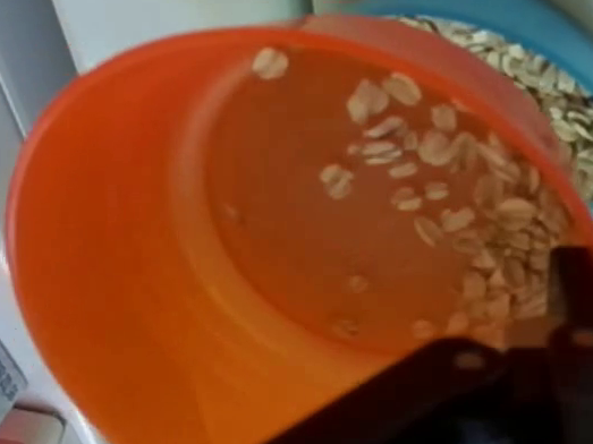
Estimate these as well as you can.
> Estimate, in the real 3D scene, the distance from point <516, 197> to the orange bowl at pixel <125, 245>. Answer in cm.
The real-world distance between point <516, 197> and the orange bowl at pixel <125, 245> is approximately 8.4 centimetres.
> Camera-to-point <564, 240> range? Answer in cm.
Seen from the camera, point <564, 240> lies at a depth of 16.7 centimetres.
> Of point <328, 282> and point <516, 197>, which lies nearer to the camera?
When point <328, 282> and point <516, 197> are compared by distance to the camera, the closer is point <516, 197>.
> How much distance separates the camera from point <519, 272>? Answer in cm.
The camera sees point <519, 272> at a depth of 18.1 centimetres.
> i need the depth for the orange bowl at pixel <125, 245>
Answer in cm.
The depth of the orange bowl at pixel <125, 245> is 18.7 centimetres.
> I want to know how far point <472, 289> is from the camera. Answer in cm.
Looking through the camera, point <472, 289> is about 18.9 centimetres away.
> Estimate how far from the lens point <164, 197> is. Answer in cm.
From where the picture was taken, point <164, 197> is about 18.9 centimetres away.
